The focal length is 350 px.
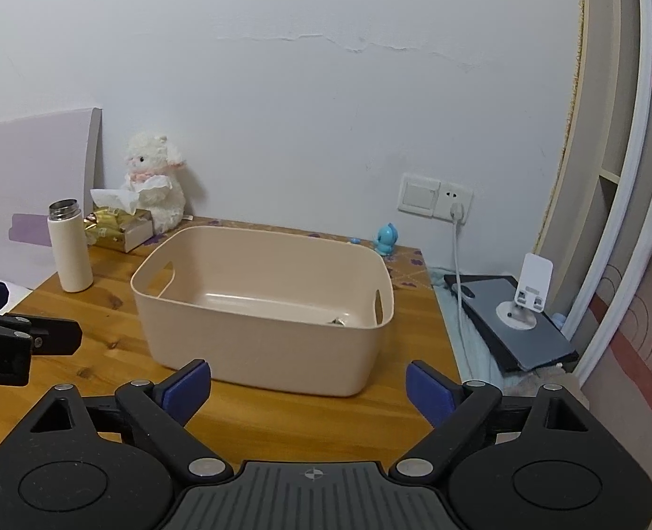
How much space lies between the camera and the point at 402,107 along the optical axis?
2.347 feet

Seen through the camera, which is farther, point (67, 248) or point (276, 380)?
point (67, 248)

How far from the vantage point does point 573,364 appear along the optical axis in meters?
0.604

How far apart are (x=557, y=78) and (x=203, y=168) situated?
0.900m

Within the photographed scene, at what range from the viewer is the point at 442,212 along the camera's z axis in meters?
0.811

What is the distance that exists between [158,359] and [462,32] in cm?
84.7

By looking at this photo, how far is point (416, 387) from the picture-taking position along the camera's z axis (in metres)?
0.127

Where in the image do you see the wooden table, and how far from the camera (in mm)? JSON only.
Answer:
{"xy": [93, 329], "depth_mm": 437}

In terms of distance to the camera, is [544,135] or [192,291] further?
[544,135]

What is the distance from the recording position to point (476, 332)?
0.673 m

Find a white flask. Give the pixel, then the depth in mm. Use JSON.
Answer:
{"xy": [70, 247], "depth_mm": 469}

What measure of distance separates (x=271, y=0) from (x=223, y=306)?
662mm

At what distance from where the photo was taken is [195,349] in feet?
1.196

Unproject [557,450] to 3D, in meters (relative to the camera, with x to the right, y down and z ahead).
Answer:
(0.048, 0.037, 0.054)

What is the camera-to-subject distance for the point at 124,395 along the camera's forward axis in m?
0.078

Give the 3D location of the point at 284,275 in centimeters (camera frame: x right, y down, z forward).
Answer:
(-6.3, 1.6, 53.9)

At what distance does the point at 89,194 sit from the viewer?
0.775 m

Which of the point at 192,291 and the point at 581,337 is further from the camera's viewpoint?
the point at 581,337

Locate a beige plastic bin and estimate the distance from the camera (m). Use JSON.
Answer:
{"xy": [268, 344], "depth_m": 0.350}

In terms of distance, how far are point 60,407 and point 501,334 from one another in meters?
0.717
